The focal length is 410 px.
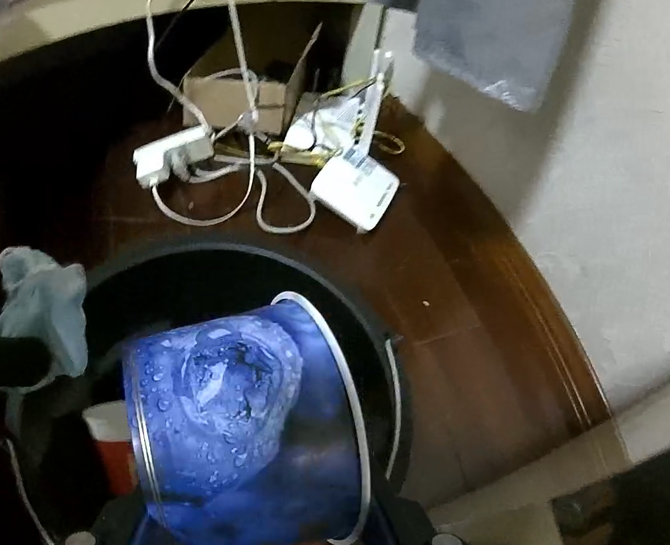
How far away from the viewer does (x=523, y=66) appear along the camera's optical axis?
0.310 m

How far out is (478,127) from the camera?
61.6 cm

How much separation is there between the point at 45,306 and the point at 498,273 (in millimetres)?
615

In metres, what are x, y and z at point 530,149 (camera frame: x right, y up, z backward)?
(0.281, 0.185, -0.525)

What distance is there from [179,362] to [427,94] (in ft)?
2.444

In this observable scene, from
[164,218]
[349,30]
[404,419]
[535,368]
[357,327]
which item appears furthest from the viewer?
[349,30]

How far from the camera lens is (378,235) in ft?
2.128

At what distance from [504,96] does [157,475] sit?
38.7 centimetres

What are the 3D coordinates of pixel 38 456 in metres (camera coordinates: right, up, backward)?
(-0.176, -0.104, -0.180)

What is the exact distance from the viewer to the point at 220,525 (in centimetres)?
7.6

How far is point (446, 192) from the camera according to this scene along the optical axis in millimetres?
705

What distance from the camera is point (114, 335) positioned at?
0.278 meters

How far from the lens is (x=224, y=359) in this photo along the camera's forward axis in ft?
0.300

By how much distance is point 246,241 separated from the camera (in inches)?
11.00

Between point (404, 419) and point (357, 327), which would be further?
point (357, 327)

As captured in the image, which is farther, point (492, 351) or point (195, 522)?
point (492, 351)

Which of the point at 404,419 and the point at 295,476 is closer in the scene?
the point at 295,476

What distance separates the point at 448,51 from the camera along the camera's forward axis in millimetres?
357

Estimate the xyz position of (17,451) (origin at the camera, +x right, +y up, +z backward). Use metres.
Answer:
(-0.174, -0.092, -0.160)

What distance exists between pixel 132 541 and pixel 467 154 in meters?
0.703

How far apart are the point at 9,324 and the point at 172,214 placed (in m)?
0.525

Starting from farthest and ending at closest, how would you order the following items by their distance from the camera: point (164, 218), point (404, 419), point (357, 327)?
point (164, 218) → point (357, 327) → point (404, 419)

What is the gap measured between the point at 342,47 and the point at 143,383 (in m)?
0.892
